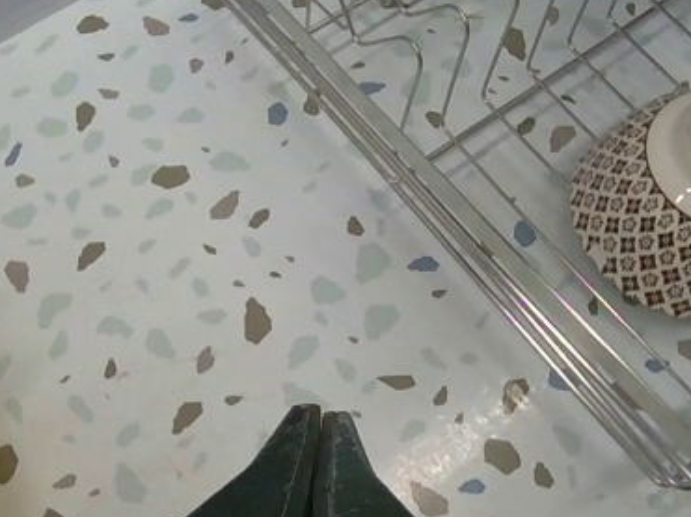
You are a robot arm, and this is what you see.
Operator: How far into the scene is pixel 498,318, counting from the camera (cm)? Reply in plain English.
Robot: Its depth is about 36.7 cm.
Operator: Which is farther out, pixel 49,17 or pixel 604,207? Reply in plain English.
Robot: Looks like pixel 49,17.
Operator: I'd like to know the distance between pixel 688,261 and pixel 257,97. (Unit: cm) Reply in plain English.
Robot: The distance is about 25.4 cm.
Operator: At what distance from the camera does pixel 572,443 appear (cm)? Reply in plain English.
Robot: Pixel 572,443 sits about 33.7 cm away.
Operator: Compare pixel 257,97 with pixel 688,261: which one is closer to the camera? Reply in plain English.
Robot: I'd say pixel 688,261.
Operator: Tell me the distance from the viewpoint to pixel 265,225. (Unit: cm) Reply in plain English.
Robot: It's roughly 39.7 cm from the lens.
